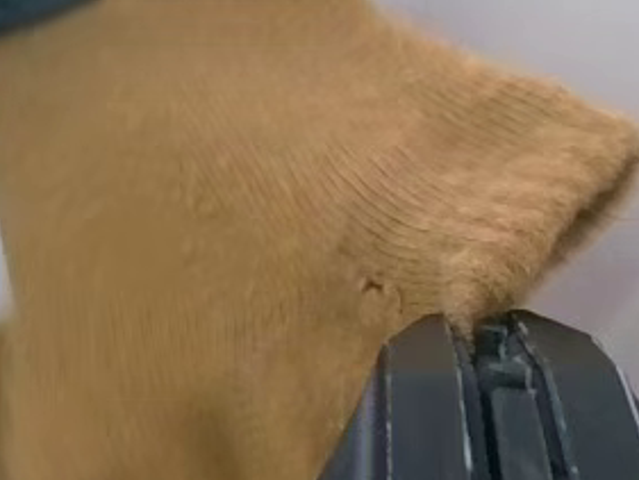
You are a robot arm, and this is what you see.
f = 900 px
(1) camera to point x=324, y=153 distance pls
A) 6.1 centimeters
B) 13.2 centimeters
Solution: B) 13.2 centimeters
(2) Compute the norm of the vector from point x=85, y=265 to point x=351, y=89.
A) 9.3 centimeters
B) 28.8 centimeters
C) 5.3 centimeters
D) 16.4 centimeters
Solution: C) 5.3 centimeters
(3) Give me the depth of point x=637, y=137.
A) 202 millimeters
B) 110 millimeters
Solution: B) 110 millimeters
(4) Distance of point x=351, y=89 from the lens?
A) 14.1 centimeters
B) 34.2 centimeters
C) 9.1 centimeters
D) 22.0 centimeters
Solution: A) 14.1 centimeters
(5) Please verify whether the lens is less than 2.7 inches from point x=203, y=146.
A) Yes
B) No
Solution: B) No
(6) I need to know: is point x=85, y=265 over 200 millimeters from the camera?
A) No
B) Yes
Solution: A) No
